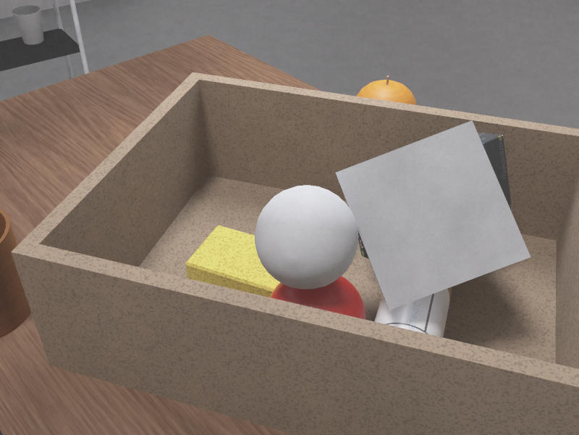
### distance camera the ball @ 306,237
[A] 25 in [B] 12 in [C] 17 in [D] 36 in
[C] 17 in

### Work out how far the surface at 50,354 is from the camera's viewpoint.
[A] 20 in [B] 41 in [C] 5 in [D] 10 in
[A] 20 in

### Need depth of the tile @ 432,215 from the camera.
[A] 38 in [B] 9 in [C] 19 in
[C] 19 in

### What is the distance between the camera and the surface at 274,223?
[A] 9 in [B] 17 in
[B] 17 in

### Quick one: depth of the surface at 93,330?
[A] 19 in [B] 10 in
[A] 19 in

### please estimate depth for the surface at 111,315
[A] 9 in [B] 18 in
[B] 18 in

### Identify the one closer to the camera: the surface at 404,195 or the surface at 516,299.
[A] the surface at 516,299 [B] the surface at 404,195
[B] the surface at 404,195

